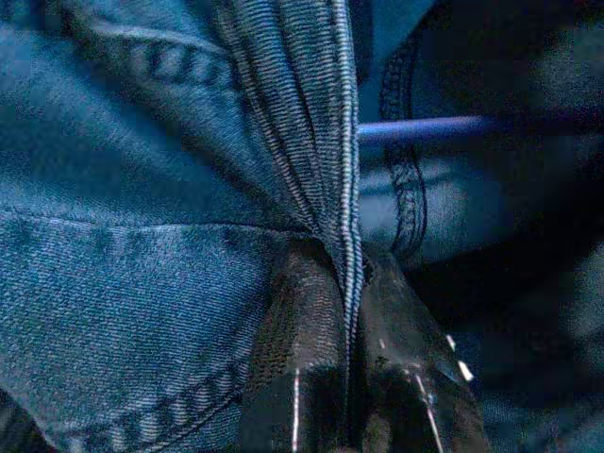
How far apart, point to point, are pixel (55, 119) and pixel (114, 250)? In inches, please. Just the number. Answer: 1.1
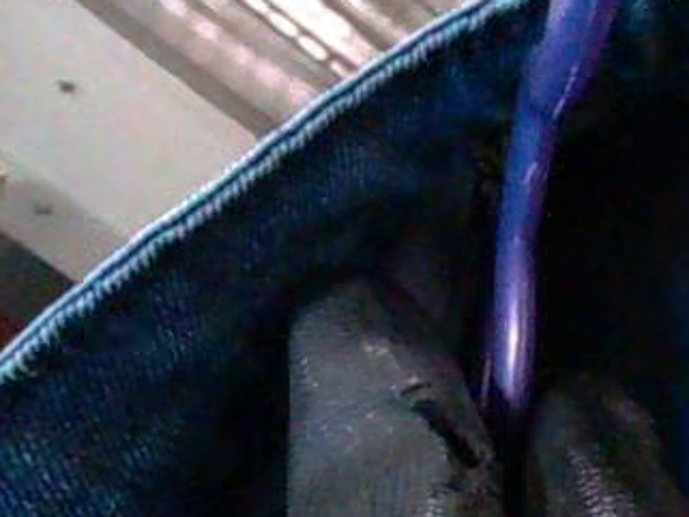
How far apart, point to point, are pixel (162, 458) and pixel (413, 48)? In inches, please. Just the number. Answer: 2.0
